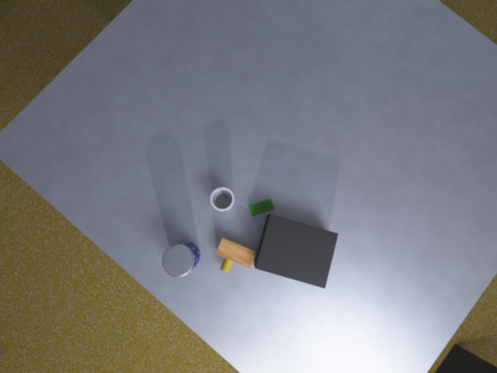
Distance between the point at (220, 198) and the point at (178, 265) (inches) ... 8.3
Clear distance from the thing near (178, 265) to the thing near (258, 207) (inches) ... 6.5
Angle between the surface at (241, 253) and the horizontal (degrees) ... 0
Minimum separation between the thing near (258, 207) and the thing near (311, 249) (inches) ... 0.3
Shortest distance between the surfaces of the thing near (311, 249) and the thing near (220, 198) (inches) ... 3.7
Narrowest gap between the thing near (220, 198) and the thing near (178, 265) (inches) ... 4.2
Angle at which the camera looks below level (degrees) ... 83
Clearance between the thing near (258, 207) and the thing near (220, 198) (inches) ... 1.6
